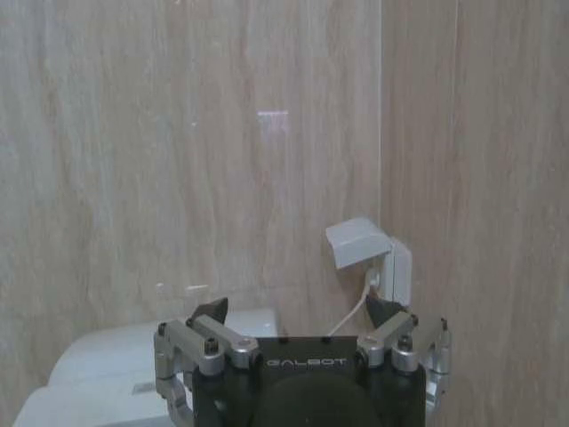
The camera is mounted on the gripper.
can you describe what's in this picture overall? a two-fingered robot gripper with galbot written on it is in front of beige, marble-look walls that meet in a corner. a white socket box with its cover flipped up is on the wall with a cable coming out of it. at the lower left there's a smooth white fixture that looks like part of a toilet.
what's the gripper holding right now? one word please nothing
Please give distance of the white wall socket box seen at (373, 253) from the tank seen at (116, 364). 492 mm
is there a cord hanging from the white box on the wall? yes, a white one
